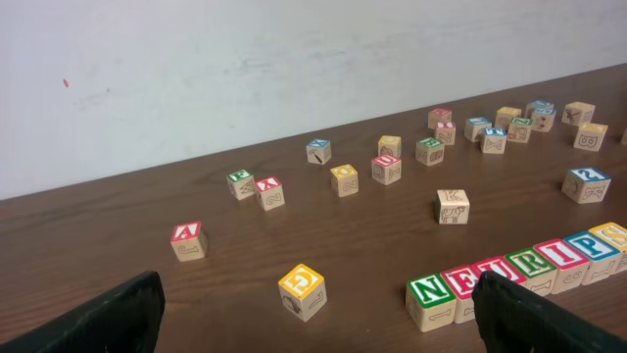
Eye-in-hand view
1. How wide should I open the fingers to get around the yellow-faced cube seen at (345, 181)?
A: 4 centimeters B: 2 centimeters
A
